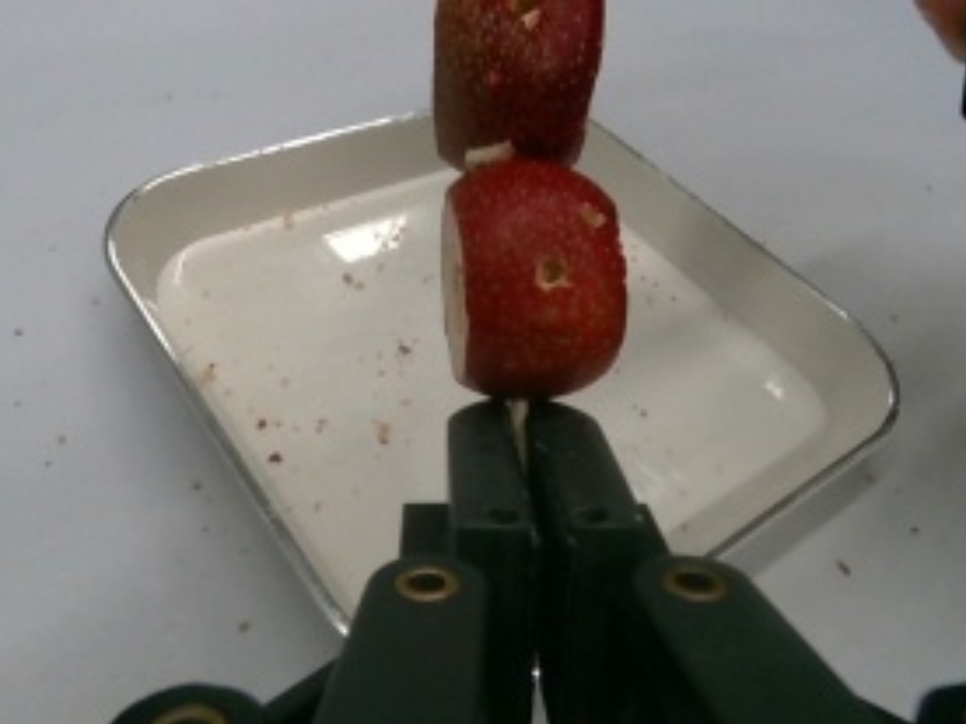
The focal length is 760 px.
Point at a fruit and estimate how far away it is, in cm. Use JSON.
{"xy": [533, 239], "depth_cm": 8.9}
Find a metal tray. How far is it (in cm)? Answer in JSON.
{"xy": [271, 243], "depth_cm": 20.3}
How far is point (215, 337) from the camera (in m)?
0.179
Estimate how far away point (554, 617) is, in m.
0.078
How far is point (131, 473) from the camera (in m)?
0.156
